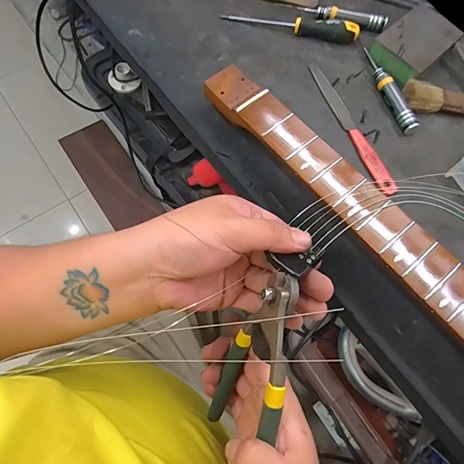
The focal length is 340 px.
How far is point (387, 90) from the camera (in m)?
0.397
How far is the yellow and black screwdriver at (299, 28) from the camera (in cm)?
42.9
